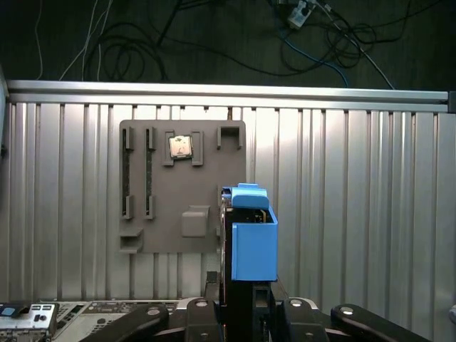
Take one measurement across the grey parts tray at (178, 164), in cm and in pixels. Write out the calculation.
Actual span ≈ 21.6 cm
Edge pixels: (182, 120), (182, 251)
Span in pixels = 251 - 120 = 131 px
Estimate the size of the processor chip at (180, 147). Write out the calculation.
Actual span ≈ 3.5 cm
Edge pixels: (169, 147), (192, 147)
Span in pixels = 192 - 169 = 23 px
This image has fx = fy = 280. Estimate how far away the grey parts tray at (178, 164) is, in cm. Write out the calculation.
Depth = focal length * actual span / span in pixels = 280 * 21.6 / 131 = 46.2 cm
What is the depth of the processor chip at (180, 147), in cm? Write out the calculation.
Depth = focal length * actual span / span in pixels = 280 * 3.5 / 23 = 42.6 cm
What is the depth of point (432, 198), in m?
0.49
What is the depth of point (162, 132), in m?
0.46
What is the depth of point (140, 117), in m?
0.47
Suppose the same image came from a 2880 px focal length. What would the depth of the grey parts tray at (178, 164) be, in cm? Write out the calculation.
Depth = focal length * actual span / span in pixels = 2880 * 21.6 / 131 = 474.9 cm
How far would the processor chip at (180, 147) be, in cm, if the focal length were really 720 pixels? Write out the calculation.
Depth = focal length * actual span / span in pixels = 720 * 3.5 / 23 = 109.6 cm
